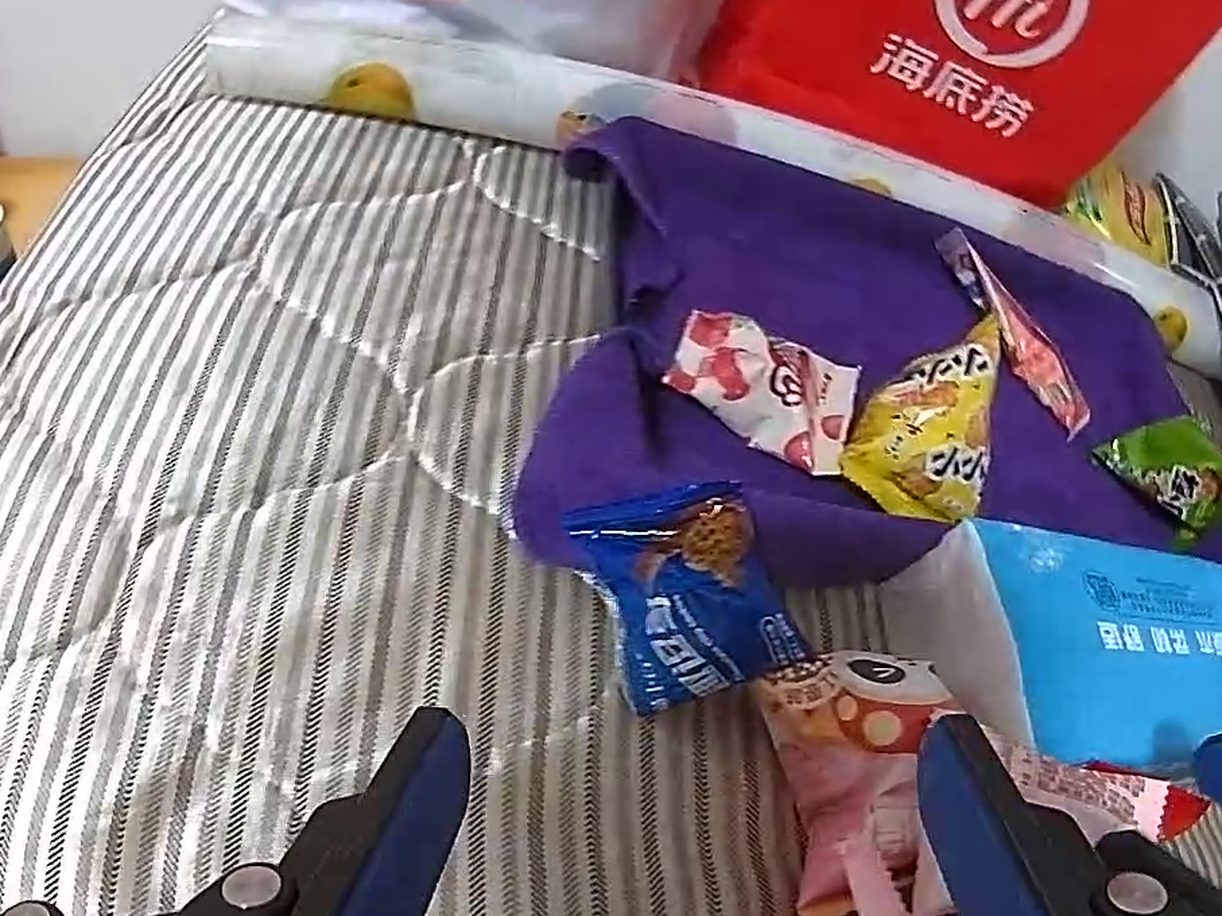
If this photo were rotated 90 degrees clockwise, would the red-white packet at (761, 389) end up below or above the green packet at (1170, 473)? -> above
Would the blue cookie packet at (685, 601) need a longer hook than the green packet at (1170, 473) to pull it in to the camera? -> no
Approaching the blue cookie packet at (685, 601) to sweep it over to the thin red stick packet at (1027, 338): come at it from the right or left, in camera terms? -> left
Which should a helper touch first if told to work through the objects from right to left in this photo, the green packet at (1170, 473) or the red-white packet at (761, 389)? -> the green packet
